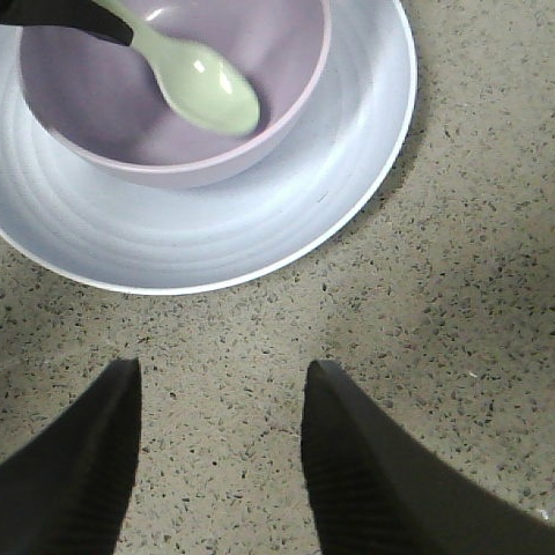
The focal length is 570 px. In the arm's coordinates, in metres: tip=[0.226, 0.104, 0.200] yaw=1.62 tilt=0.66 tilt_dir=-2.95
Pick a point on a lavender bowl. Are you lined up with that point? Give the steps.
Lavender bowl: at (91, 91)
Where the gripper would land if lowered straight down: (253, 413)
Gap right in the picture: about -0.075 m
Gap up in the picture: about 0.147 m
Picture right, in the arm's axes = (cos(yaw), sin(yaw)) = (cos(1.62), sin(1.62)) = (-0.049, 0.999)
Picture up, in the arm's axes = (-sin(yaw), cos(yaw)) = (-0.999, -0.049)
Move = gap right * picture right + gap up * picture up = -0.075 * (-0.049, 0.999) + 0.147 * (-0.999, -0.049) = (-0.143, -0.082) m
New position = tip + move = (0.226, 0.104) + (-0.143, -0.082) = (0.083, 0.022) m
Distance to move = sqrt((-0.143)^2 + (-0.082)^2) = 0.165 m
Lined up (within 0.02 m)? 0.165 >= 0.02, so no
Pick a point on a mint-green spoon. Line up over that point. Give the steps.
Mint-green spoon: at (201, 86)
Where the gripper would land if lowered straight down: (253, 413)
Gap right in the picture: about -0.024 m
Gap up in the picture: about 0.150 m
Picture right, in the arm's axes = (cos(yaw), sin(yaw)) = (cos(1.62), sin(1.62)) = (-0.049, 0.999)
Picture up, in the arm's axes = (-sin(yaw), cos(yaw)) = (-0.999, -0.049)
Move = gap right * picture right + gap up * picture up = -0.024 * (-0.049, 0.999) + 0.150 * (-0.999, -0.049) = (-0.149, -0.031) m
New position = tip + move = (0.226, 0.104) + (-0.149, -0.031) = (0.077, 0.073) m
Distance to move = sqrt((-0.149)^2 + (-0.031)^2) = 0.152 m
Lined up to begin with (within 0.02 m)? 0.152 >= 0.02, so no
